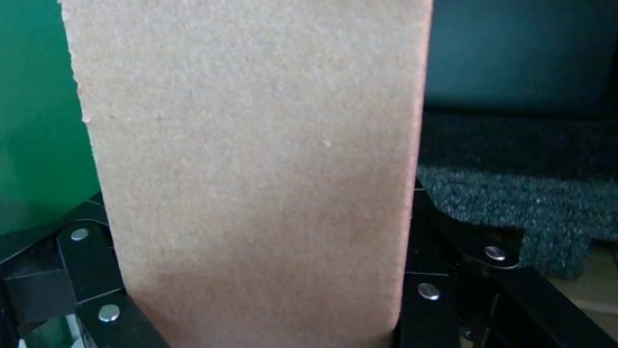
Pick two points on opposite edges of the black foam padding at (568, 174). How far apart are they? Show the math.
Physical span ≈ 9.6 cm
Endpoints: (562, 120), (580, 268)
Span in the image = √((580 − 562)² + (268 − 120)²) = 149 px
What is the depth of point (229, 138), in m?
0.086
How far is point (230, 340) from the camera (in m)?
0.103
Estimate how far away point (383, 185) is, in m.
0.086
